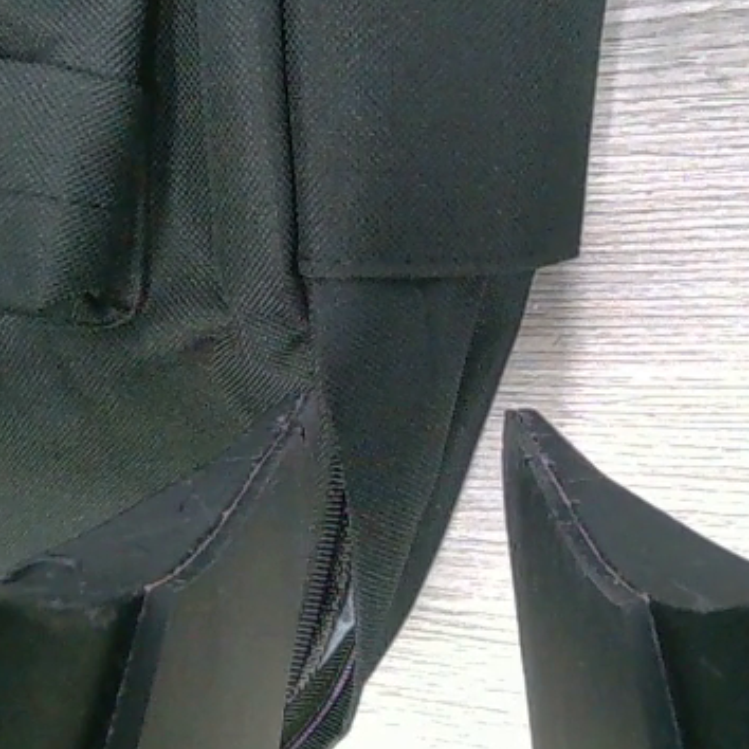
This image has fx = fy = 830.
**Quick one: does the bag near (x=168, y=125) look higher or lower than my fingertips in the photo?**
The bag near (x=168, y=125) is higher in the photo.

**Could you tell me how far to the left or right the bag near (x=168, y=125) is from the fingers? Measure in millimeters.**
I'd say 44 mm to the left.

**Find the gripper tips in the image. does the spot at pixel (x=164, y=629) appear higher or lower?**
In the image, the spot at pixel (x=164, y=629) appears lower than the gripper tips.

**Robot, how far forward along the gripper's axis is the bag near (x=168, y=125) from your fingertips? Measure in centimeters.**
I'd say 4.1 cm.

